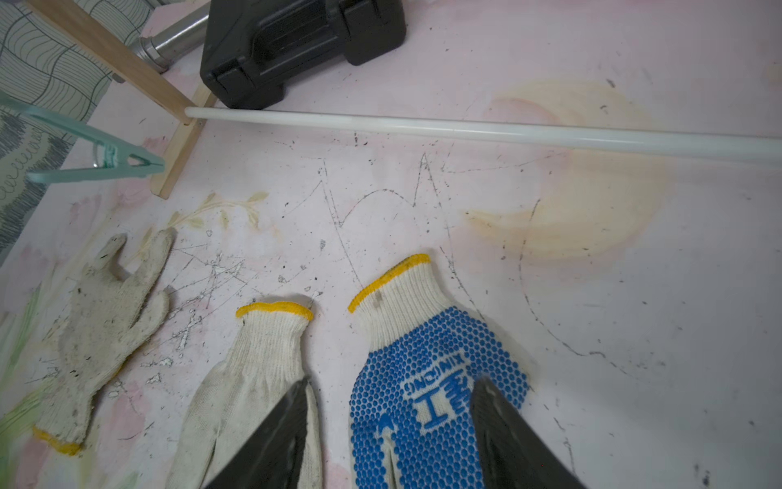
In a swap of the dotted glove at (433, 349) and the white rod at (601, 141), is the dotted glove at (433, 349)'s trip across the image toward the right or left?
right
If this image were a map with north pointing down, which of the white rod at (601, 141) or the dotted glove at (433, 349) would lie further north?
the dotted glove
If a robot asked for the item further right, in the camera's view, chose wrongly, which did it take, the white rod at (601, 141) or the dotted glove at (433, 349)?
the dotted glove
Sorting by position in the frame with the highest in the image listed first, which of the dotted glove at (433, 349) or the white rod at (601, 141) comes first?
the white rod
